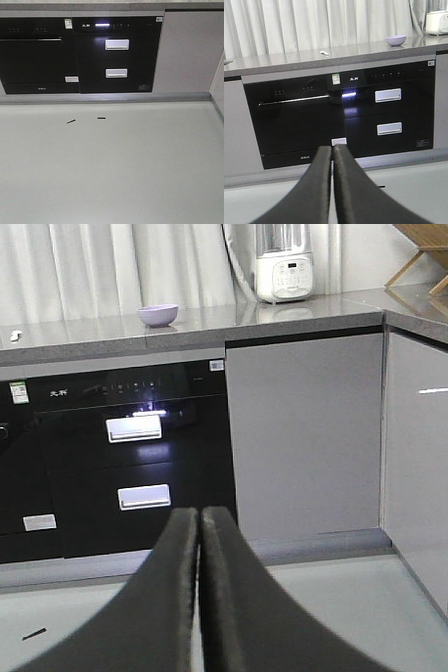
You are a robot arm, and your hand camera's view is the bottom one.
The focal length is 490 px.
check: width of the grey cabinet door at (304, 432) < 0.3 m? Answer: no
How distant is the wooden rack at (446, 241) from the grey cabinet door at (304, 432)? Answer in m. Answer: around 0.74 m
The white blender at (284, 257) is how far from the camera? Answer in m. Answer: around 1.68 m
